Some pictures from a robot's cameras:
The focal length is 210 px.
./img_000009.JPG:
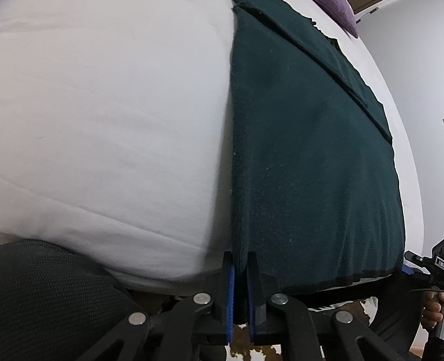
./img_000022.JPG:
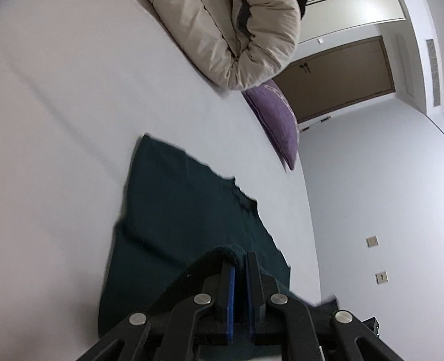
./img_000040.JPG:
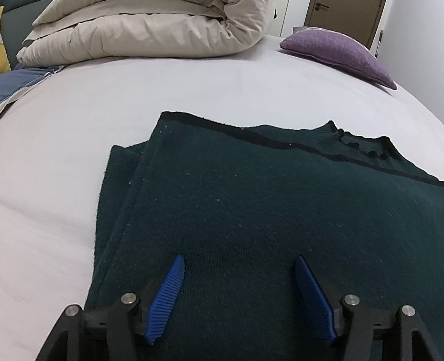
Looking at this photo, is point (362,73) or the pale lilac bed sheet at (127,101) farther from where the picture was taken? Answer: Point (362,73), I'd say.
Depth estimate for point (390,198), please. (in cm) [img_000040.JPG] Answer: Close to 13.4 cm.
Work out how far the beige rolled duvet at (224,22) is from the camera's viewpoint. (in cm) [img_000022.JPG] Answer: Maybe 49.7 cm.
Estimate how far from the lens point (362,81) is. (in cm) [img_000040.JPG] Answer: Maybe 54.0 cm.
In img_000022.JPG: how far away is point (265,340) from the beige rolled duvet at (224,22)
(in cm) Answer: My estimate is 68.6 cm.
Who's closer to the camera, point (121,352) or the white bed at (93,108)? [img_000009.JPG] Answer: Point (121,352), I think.
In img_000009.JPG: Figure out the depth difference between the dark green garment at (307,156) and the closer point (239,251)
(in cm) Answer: My estimate is 7.2 cm.
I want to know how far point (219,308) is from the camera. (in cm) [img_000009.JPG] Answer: The camera is 6.9 cm from point (219,308).
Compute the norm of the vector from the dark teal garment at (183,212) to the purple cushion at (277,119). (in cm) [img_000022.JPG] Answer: 72.2 cm
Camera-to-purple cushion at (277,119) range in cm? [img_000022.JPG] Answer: It's 87.7 cm away.
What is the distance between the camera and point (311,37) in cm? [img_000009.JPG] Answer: Point (311,37) sits about 27.9 cm away.
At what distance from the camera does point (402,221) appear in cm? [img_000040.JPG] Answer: It's roughly 11.8 cm from the lens.
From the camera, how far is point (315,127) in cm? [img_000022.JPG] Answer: About 256.0 cm.
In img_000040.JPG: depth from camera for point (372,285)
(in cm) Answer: 9.0 cm from the camera.
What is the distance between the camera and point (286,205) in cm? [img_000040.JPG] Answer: Maybe 12.8 cm.
